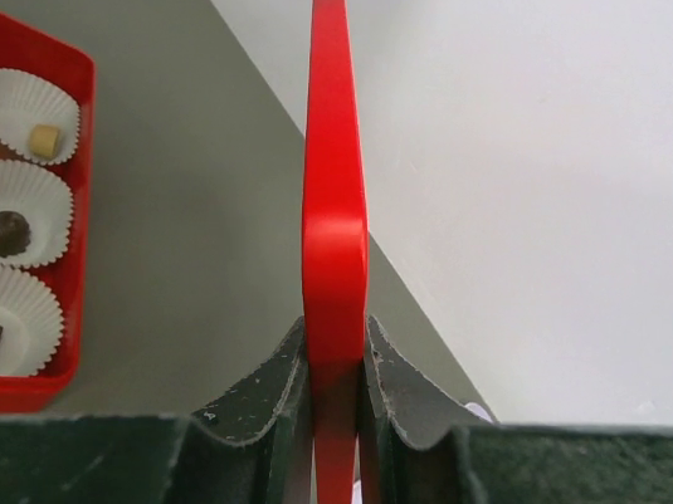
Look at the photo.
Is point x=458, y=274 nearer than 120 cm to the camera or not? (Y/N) Y
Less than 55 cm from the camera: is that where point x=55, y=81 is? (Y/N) Y
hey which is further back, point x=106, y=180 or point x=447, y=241 point x=447, y=241
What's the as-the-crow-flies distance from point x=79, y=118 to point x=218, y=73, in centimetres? 24.4
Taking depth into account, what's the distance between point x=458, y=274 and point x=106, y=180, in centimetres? 39.8
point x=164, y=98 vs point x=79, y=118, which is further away point x=164, y=98
